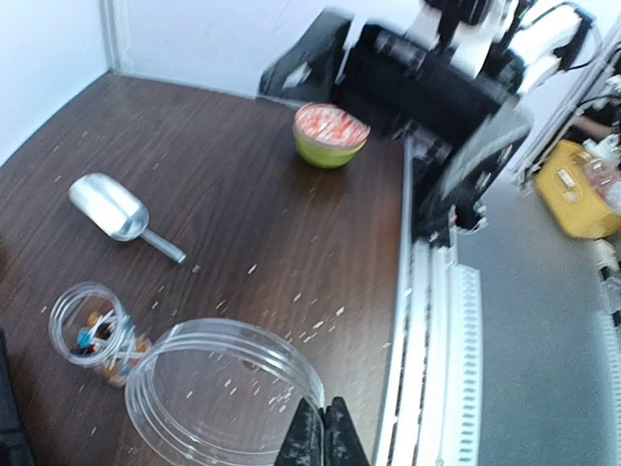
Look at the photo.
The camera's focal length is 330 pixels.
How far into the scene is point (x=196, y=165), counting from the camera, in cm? About 46.8 centimeters
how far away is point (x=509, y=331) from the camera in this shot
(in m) About 0.409 meters
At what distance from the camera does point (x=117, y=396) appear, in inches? About 10.6 inches
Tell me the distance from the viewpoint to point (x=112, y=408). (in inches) About 10.2 inches
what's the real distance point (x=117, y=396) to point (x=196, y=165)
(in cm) About 34.2 centimeters
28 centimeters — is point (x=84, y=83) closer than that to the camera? No
